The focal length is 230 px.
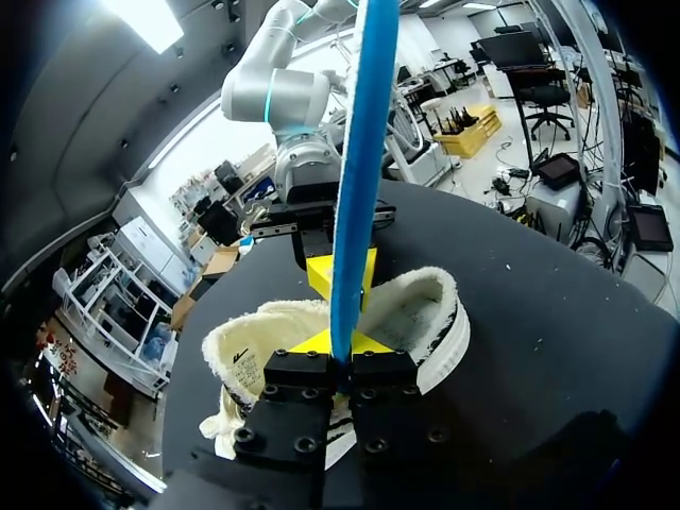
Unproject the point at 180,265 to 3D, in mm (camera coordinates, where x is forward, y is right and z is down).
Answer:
(3489, -3108, 299)

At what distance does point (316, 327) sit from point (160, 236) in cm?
474.2

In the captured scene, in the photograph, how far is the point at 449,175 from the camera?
1.701 m

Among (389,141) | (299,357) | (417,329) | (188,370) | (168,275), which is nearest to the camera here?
(299,357)

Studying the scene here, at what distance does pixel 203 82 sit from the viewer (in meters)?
2.655

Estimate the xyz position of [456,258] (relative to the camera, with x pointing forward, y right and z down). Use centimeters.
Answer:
(20.3, 11.3, 0.9)

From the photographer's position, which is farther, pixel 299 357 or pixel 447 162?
pixel 447 162

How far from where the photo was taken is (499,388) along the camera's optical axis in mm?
100

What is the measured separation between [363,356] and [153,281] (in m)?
4.170

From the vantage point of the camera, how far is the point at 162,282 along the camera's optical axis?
2840 mm

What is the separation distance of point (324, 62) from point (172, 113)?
3.178m

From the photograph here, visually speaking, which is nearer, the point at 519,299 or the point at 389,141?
the point at 519,299

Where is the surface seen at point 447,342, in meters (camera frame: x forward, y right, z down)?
(0.125, 0.068, 0.060)

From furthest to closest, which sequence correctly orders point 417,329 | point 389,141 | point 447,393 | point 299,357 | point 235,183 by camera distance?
point 235,183 > point 389,141 > point 417,329 > point 447,393 > point 299,357

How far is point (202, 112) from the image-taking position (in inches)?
120.82

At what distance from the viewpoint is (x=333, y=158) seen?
0.264 metres

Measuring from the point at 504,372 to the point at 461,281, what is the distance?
0.309 feet

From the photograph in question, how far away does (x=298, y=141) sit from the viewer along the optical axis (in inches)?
10.85

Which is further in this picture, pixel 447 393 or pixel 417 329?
pixel 417 329

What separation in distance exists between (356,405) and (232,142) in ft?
15.790

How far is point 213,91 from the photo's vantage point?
287.9 centimetres

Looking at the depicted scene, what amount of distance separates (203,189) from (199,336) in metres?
4.539

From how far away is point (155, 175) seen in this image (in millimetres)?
3297
